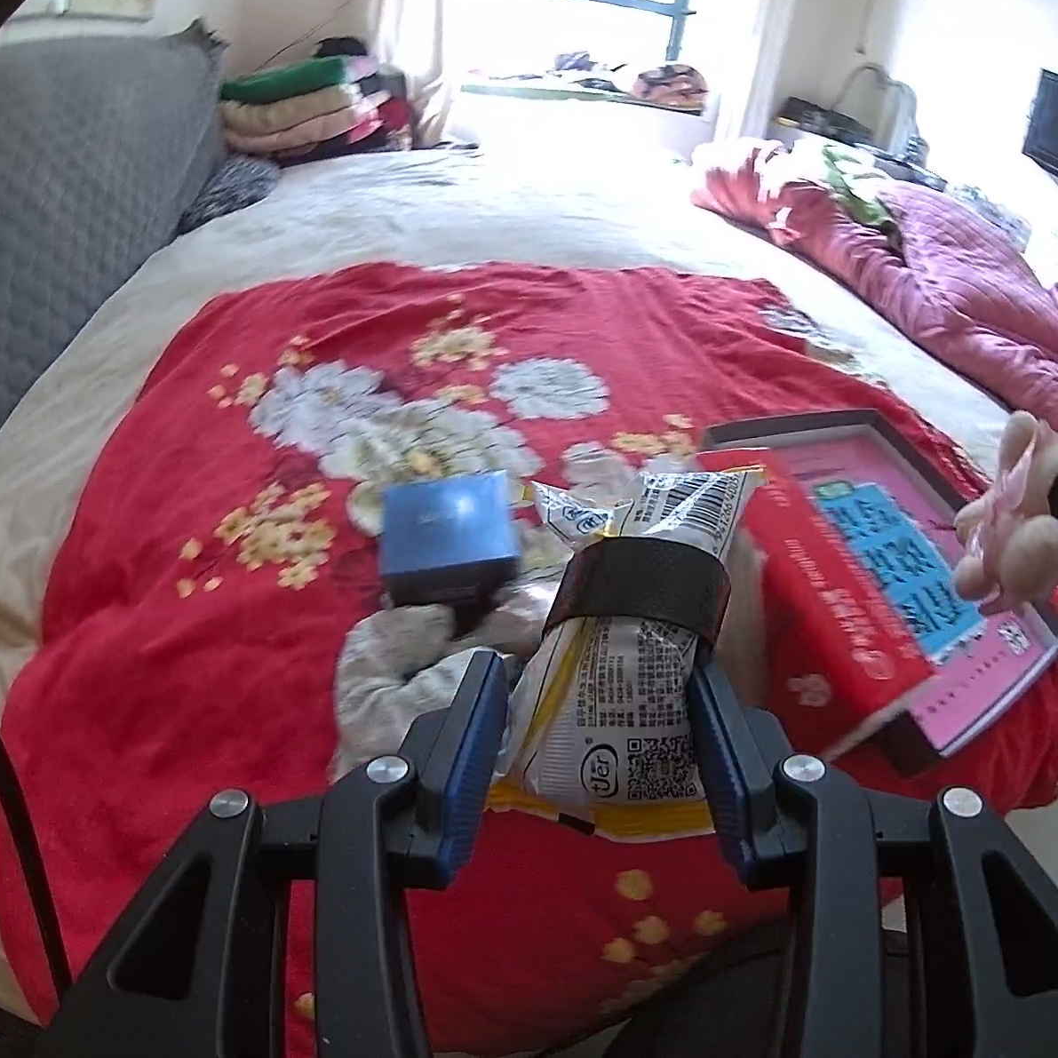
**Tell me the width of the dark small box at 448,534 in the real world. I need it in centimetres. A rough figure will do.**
7 cm

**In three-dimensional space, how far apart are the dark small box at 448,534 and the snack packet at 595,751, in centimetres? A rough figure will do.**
20 cm

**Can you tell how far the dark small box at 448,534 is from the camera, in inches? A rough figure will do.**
11 in

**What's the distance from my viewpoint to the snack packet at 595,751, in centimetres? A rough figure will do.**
10 cm

